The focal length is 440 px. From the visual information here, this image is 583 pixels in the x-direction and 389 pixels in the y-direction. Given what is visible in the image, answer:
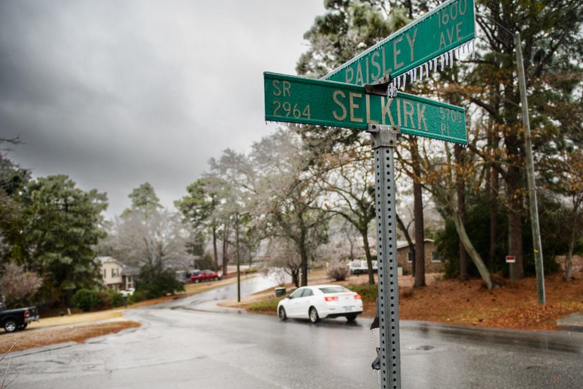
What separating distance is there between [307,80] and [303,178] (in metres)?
22.0

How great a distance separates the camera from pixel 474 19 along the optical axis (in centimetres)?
217

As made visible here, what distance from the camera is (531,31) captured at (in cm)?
1548

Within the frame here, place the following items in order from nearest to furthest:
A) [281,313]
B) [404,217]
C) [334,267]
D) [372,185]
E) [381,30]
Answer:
[381,30]
[281,313]
[372,185]
[334,267]
[404,217]

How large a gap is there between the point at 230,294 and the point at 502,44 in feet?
121

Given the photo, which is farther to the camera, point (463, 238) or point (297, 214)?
point (297, 214)

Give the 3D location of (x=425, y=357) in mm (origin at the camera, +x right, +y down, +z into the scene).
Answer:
(2639, 3200, 8695)

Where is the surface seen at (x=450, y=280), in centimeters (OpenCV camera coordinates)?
(861, 467, 2387)

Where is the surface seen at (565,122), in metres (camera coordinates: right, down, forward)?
(9.77, -2.56, 15.75)

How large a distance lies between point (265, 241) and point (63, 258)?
20617 millimetres

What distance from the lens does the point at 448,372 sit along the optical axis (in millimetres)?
7328

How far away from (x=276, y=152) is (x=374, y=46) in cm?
2545

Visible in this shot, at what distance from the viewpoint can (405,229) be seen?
26.9m

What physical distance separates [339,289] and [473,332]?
5.65 meters

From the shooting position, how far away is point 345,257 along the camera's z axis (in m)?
45.5

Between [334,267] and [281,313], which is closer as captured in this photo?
[281,313]

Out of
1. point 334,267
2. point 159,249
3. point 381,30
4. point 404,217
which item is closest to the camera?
point 381,30

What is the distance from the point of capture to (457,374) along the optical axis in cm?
718

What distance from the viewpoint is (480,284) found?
20.4m

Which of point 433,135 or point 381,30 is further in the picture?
point 381,30

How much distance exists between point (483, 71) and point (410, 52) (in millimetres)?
15398

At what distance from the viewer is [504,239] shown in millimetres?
21780

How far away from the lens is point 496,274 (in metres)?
19.5
